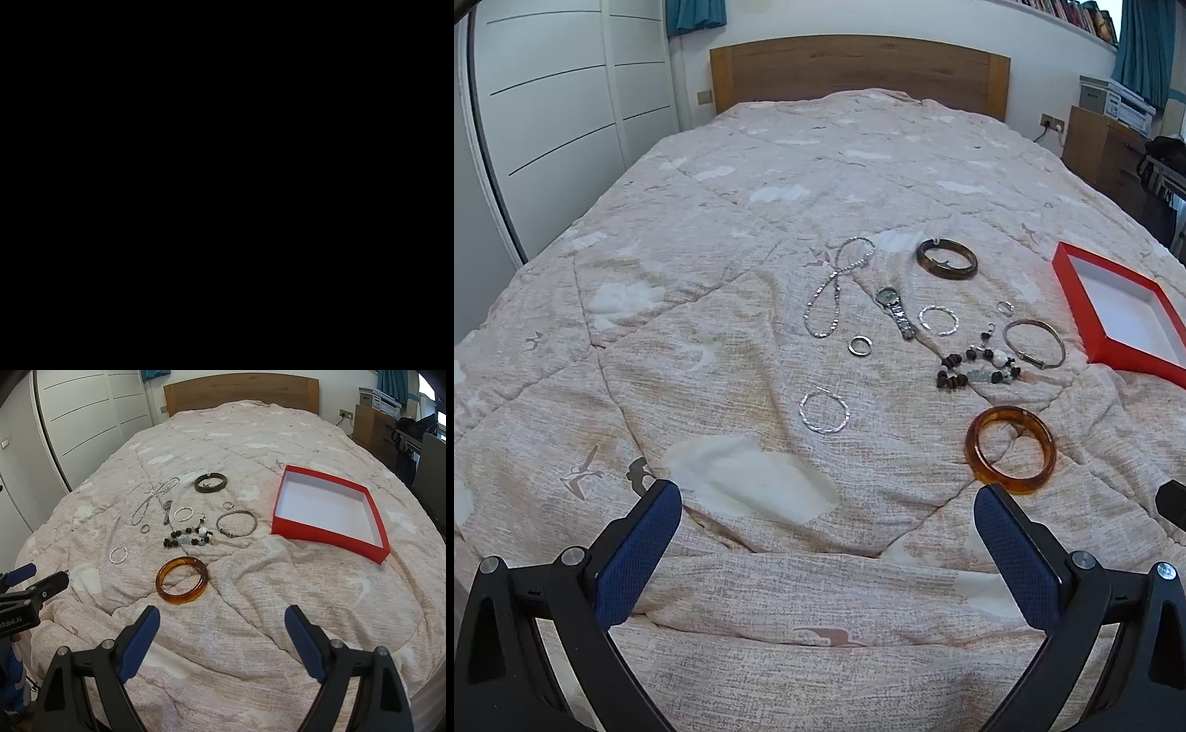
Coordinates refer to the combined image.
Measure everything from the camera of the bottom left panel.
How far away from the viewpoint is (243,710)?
5.07 inches

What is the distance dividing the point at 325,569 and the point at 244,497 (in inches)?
8.10

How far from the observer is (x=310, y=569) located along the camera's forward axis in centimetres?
21.9

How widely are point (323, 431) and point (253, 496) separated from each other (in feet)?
3.037

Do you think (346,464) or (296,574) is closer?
(296,574)

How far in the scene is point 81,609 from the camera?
0.704 ft

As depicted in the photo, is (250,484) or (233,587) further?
(250,484)

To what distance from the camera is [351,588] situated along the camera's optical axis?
0.618ft

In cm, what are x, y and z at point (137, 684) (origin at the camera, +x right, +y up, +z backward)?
(-9.6, -14.9, -14.2)

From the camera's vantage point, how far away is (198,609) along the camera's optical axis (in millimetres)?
204

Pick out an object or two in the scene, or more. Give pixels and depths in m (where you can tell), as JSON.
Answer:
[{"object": "red box", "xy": [328, 533], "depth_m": 0.220}, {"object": "dark bangle", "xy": [210, 481]}, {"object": "grey cord bracelet", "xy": [237, 523]}, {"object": "quilted bedspread", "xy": [254, 609], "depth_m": 0.193}, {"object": "beaded bracelet", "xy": [190, 538]}, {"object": "amber bangle", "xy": [182, 580]}]

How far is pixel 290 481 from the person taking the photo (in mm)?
375

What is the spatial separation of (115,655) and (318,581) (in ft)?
0.735

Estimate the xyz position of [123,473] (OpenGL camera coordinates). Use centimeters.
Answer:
(-35.9, 28.3, -53.5)

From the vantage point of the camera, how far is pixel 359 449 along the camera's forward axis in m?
0.551

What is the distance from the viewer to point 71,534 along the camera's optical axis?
0.357 metres

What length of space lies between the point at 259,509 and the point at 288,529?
87mm

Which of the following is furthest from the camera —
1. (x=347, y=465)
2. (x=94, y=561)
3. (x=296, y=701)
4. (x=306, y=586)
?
(x=347, y=465)
